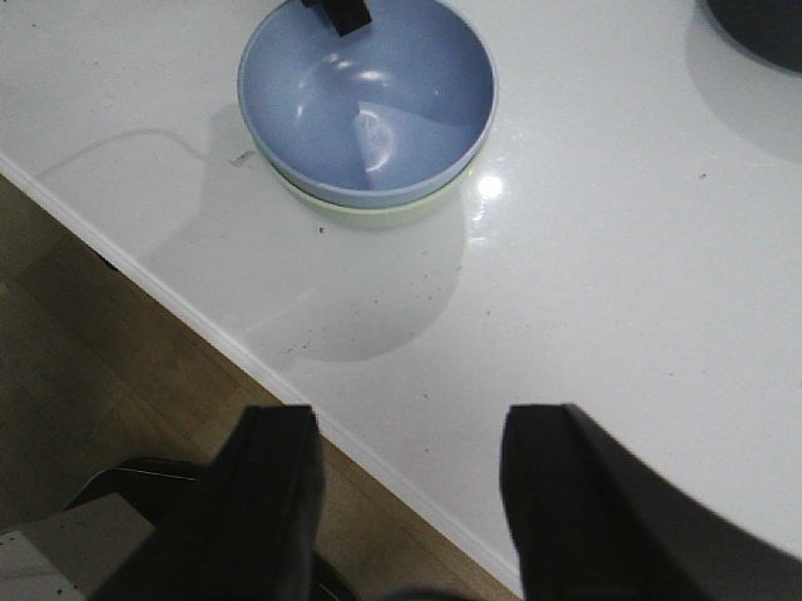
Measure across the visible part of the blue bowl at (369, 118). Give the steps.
Physical size ≈ 13.5 cm
Opposite edges: (239, 104), (494, 104)
Apparent size = 494 − 239 = 255 px
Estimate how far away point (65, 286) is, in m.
1.23
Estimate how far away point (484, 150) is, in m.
0.41
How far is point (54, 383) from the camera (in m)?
1.16
